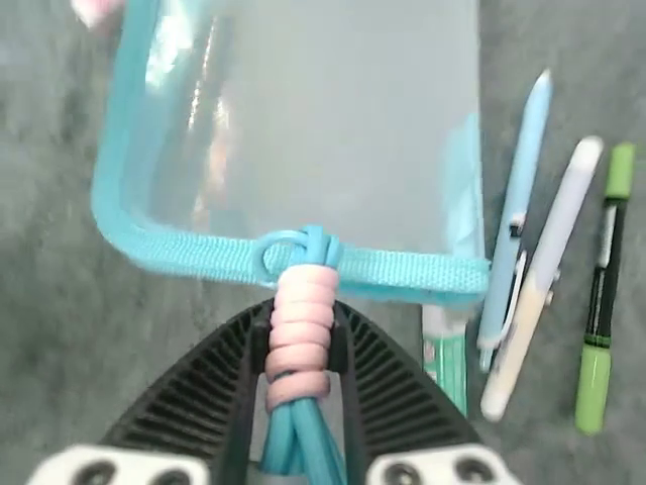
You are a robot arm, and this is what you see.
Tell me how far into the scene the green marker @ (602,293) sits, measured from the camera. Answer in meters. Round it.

Its depth is about 0.22 m.

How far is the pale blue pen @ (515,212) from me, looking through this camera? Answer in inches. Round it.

9 in from the camera.

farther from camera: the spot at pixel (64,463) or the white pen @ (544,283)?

The farther one is the white pen @ (544,283).

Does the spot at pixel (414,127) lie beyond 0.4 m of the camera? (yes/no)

No.

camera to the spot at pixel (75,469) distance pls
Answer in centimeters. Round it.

Roughly 7 cm from the viewpoint.

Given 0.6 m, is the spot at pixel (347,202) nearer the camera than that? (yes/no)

Yes.

